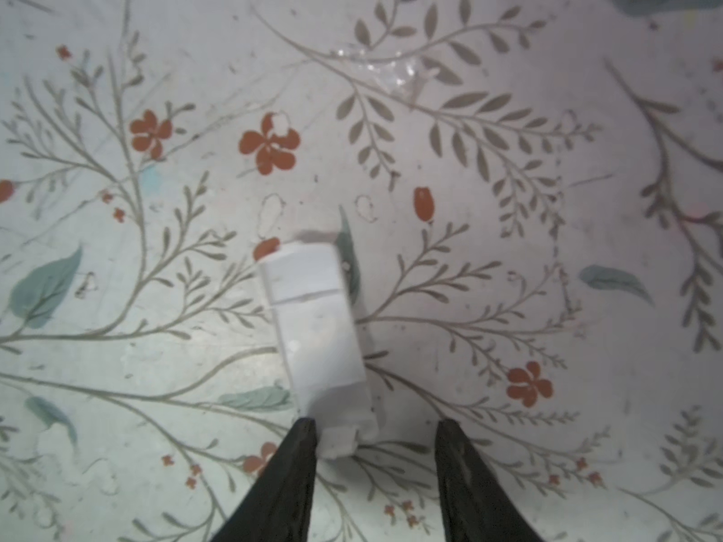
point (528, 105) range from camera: 8.3 centimetres
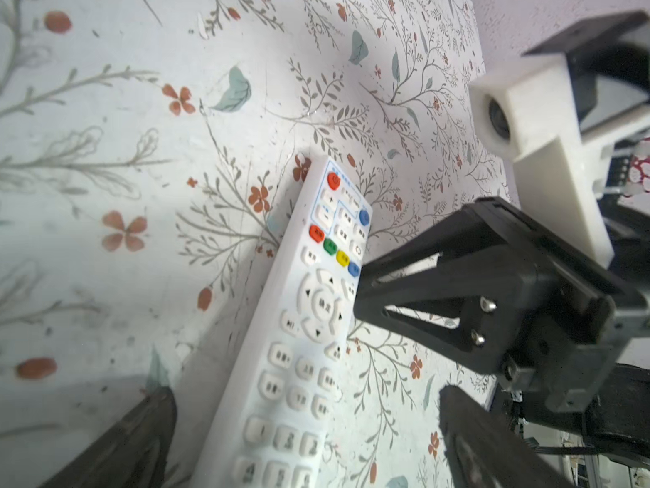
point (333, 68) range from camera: 18.7 centimetres
